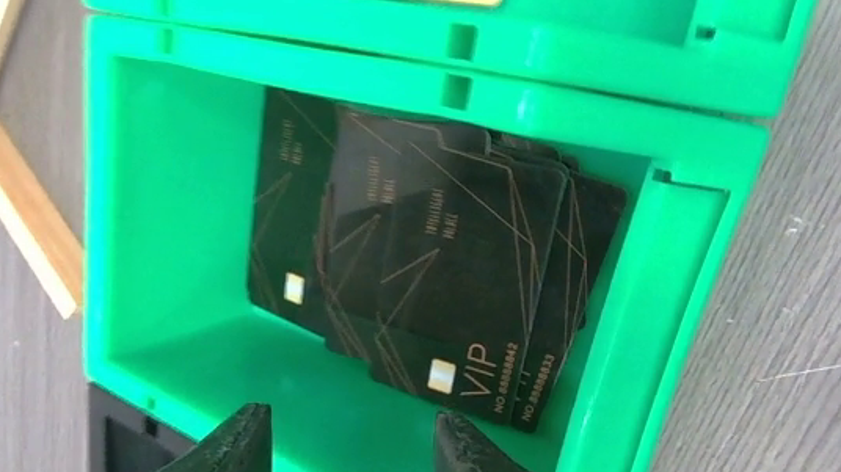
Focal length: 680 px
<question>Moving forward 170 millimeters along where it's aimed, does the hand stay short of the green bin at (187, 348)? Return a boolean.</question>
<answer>false</answer>
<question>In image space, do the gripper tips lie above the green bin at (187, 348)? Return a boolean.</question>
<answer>False.</answer>
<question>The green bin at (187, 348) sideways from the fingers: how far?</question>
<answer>Taken left-right from the claw, the green bin at (187, 348) is located 6.2 centimeters to the left.</answer>
